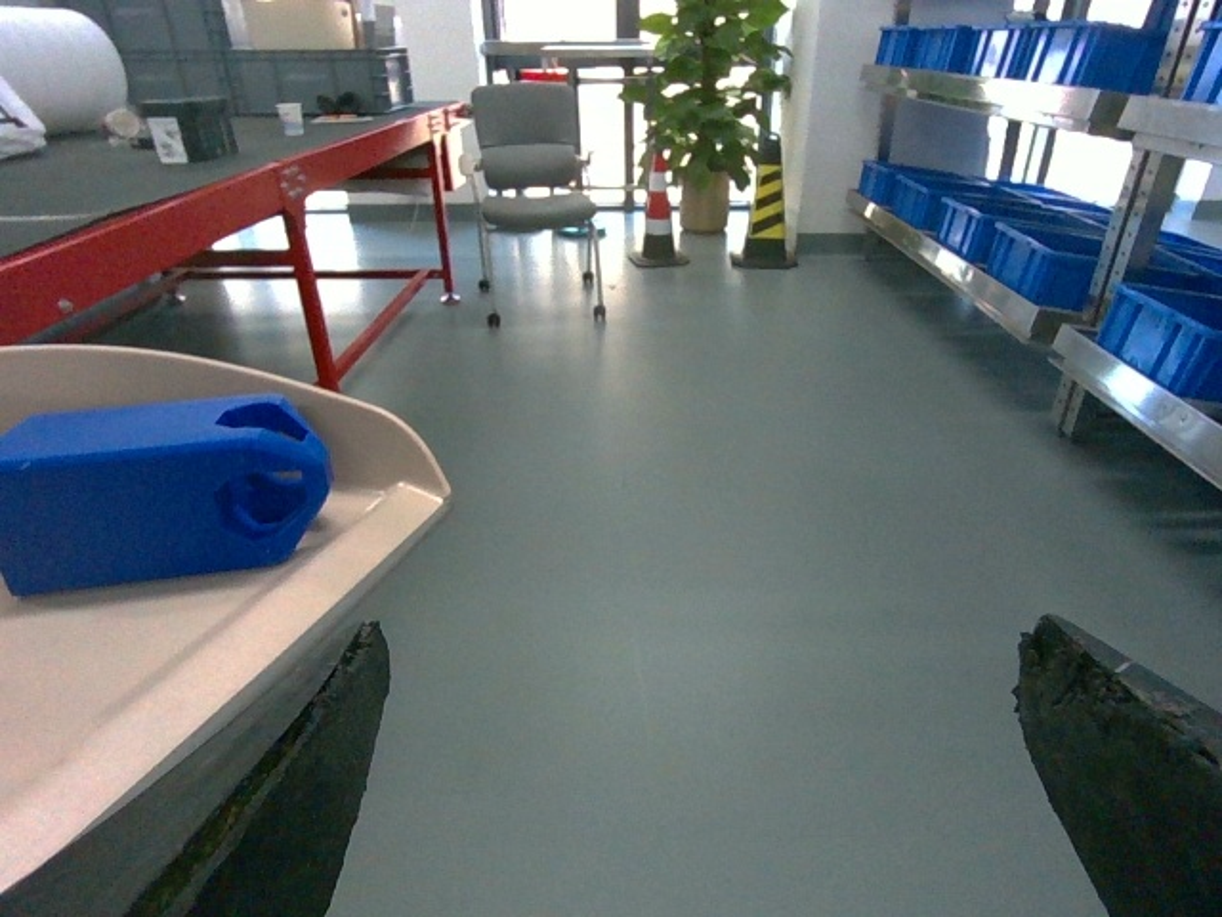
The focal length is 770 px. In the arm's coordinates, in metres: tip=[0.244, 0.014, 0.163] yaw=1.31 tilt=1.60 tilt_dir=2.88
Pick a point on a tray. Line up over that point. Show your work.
Tray: at (121, 677)
Going straight down, the gripper lands: below the image
Gap right in the image ≈ -0.154 m
Gap up in the image ≈ 0.082 m
Image right, in the arm's axes = (cos(yaw), sin(yaw)) = (cos(1.31), sin(1.31)) = (0.258, 0.966)
Image up, in the arm's axes = (-sin(yaw), cos(yaw)) = (-0.966, 0.258)
Move = gap right · image right + gap up · image up = -0.154 · (0.258, 0.966) + 0.082 · (-0.966, 0.258) = (-0.119, -0.128) m
New position = tip + move = (0.244, 0.014) + (-0.119, -0.128) = (0.125, -0.114) m
Length of the move = √((-0.119)² + (-0.128)²) = 0.175 m
Lined up to begin with (within 0.02 m)? 0.175 ≥ 0.02, so no
